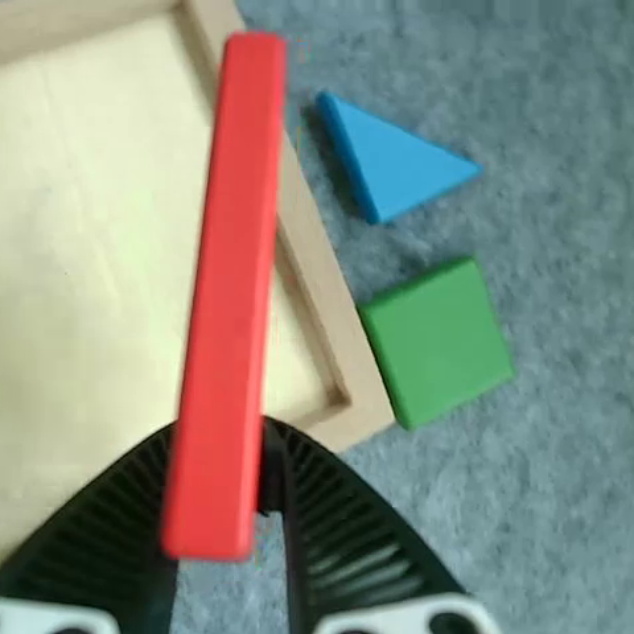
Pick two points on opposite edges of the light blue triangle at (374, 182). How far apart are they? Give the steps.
Real span: about 2.3 cm
Edges: (360, 212), (401, 128)
Span in pixels = sqrt((401 - 360)^2 + (212 - 128)^2) = 93 px
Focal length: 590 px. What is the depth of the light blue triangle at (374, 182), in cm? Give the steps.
Depth = focal length * real span / span in pixels = 590 * 2.3 / 93 = 14.6 cm
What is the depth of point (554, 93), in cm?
17.2
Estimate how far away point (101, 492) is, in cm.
9.5
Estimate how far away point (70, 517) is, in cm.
9.0
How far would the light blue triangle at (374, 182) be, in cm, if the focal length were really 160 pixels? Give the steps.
Depth = focal length * real span / span in pixels = 160 * 2.3 / 93 = 4.0 cm
